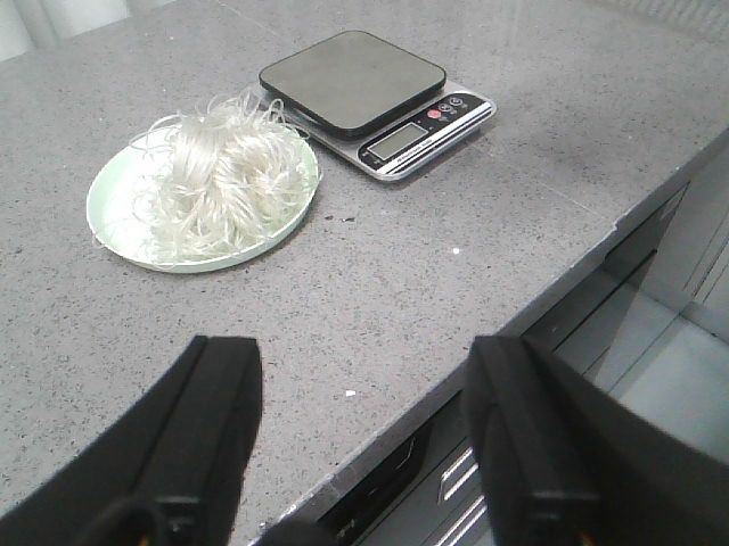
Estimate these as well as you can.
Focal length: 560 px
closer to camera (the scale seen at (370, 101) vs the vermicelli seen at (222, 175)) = The vermicelli
